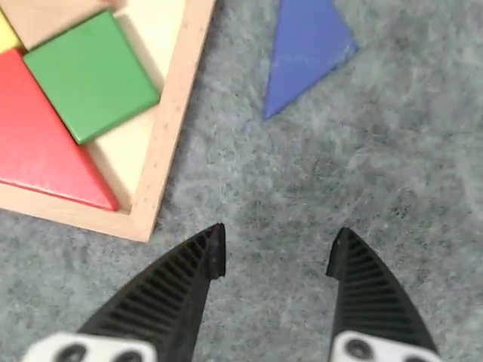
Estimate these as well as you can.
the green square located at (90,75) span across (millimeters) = 36
